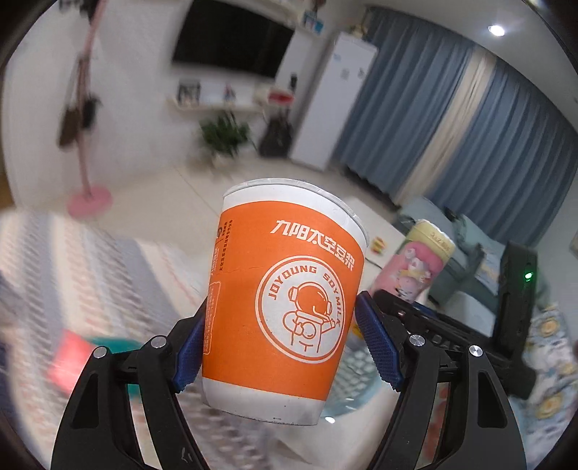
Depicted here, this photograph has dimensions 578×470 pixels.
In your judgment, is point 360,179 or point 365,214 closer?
point 365,214

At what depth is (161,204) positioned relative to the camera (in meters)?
1.306

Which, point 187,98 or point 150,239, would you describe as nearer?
point 150,239

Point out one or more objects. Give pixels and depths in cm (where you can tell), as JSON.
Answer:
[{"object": "ceiling spotlight", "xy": [496, 30]}, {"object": "held orange paper cup", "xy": [285, 300], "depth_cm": 7.9}]

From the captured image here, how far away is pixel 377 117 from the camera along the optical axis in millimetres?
2155

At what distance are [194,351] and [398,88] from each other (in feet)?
9.309

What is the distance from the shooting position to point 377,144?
2.277m

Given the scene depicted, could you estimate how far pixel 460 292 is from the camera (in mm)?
1087

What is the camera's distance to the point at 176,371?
0.060 m

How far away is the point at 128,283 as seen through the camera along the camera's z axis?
169 mm

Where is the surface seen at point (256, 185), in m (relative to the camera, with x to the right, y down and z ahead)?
(-0.015, -0.024, 0.097)

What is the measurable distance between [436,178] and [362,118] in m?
1.109

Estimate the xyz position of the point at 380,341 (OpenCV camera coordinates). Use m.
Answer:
(0.037, 0.042, 0.079)

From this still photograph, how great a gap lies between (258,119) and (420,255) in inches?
89.41

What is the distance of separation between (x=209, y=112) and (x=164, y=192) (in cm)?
79.8

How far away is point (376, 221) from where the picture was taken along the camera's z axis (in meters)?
1.224

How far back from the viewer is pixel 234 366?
70 mm

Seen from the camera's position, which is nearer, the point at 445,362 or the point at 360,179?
the point at 445,362
